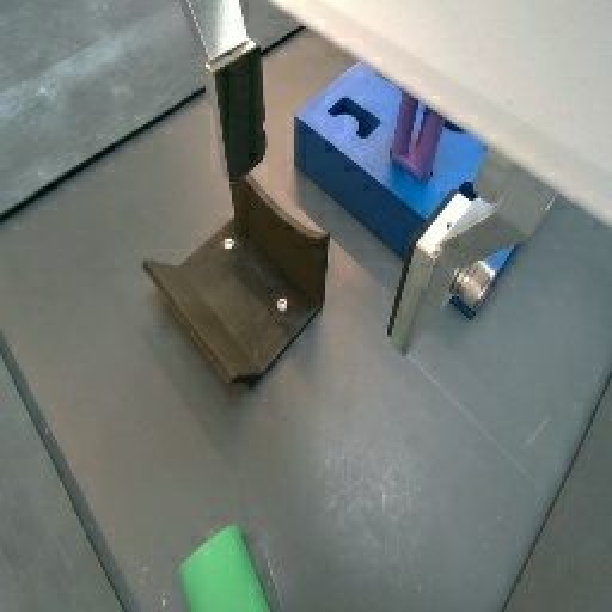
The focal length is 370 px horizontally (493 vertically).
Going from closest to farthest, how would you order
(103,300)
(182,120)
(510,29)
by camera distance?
(510,29)
(103,300)
(182,120)

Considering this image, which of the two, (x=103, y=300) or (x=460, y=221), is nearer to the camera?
(x=460, y=221)

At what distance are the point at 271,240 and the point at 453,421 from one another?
0.643 feet

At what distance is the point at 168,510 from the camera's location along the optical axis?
27.1cm

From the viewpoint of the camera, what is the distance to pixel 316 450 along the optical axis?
0.290m

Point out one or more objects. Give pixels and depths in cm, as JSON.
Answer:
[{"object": "fixture", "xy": [240, 300], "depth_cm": 34.1}, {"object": "board", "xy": [359, 173], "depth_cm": 36.0}]

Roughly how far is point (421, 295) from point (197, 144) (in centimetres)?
39.5

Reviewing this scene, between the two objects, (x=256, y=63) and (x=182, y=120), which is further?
(x=182, y=120)

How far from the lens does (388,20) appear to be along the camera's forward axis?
7.5 cm

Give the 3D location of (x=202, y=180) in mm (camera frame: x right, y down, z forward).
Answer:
(-109, -106, 419)

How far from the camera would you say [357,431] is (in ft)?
0.975

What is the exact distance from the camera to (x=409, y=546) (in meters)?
0.261

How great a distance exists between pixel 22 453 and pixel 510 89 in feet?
1.089

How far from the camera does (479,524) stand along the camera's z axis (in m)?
0.267

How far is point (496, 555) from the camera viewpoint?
259mm

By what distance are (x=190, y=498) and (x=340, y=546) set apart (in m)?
0.113

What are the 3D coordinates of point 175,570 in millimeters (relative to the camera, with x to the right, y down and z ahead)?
(-85, 136, 254)

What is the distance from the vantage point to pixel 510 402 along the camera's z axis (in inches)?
12.10
